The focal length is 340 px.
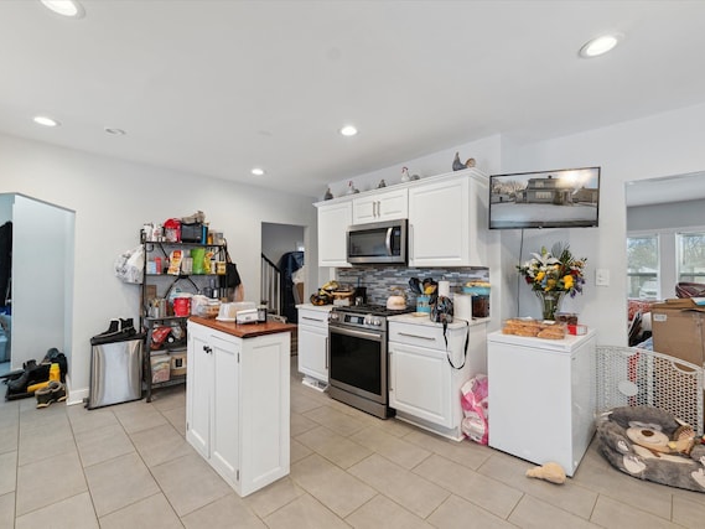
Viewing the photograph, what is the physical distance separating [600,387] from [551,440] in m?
0.92

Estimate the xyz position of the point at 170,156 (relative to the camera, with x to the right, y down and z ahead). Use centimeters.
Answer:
(-190, -113, 355)

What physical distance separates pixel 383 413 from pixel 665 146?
121 inches

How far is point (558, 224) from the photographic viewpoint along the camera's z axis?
8.48ft

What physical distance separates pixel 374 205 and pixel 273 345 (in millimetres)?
1957

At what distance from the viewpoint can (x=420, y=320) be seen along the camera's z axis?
283 centimetres

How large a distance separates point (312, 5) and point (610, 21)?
4.65ft

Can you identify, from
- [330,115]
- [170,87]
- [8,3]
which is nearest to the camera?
[8,3]

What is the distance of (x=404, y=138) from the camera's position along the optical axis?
10.0 feet

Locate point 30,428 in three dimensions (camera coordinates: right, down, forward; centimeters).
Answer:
(-267, 135, 281)

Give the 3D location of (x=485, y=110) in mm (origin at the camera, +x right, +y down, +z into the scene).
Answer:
(986, -1144, 2537)

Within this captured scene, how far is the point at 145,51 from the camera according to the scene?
6.06 feet

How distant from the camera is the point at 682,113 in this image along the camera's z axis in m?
2.53

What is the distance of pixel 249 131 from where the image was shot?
9.64 ft

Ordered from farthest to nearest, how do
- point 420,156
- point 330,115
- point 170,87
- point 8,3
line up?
point 420,156 > point 330,115 > point 170,87 > point 8,3

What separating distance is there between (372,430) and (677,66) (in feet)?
10.4

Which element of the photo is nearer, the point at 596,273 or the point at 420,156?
the point at 596,273

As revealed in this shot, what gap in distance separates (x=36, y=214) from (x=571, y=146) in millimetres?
5824

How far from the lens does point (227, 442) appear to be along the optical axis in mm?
2084

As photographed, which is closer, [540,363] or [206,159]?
[540,363]

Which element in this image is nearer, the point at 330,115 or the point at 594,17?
the point at 594,17

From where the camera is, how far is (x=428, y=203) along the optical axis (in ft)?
10.1

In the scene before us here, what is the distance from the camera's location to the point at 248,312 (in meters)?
2.20
